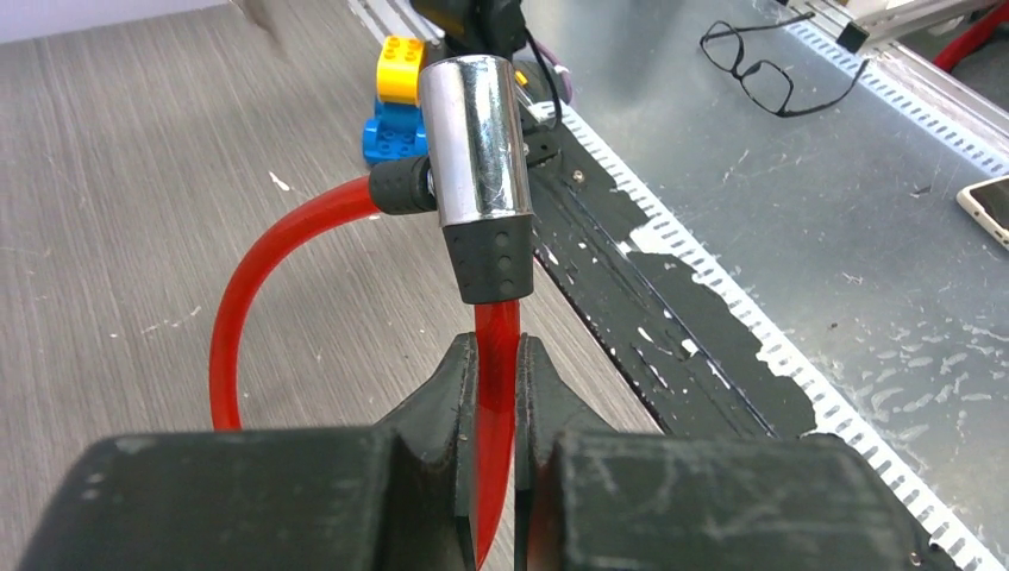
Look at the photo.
<question>Tell me how wide the chrome cylinder at x=468, y=83 is. Measure in mm.</question>
<answer>23 mm</answer>
<question>What does the chrome cylinder at x=468, y=83 measure lengthwise? Measure in mm.</question>
<answer>39 mm</answer>
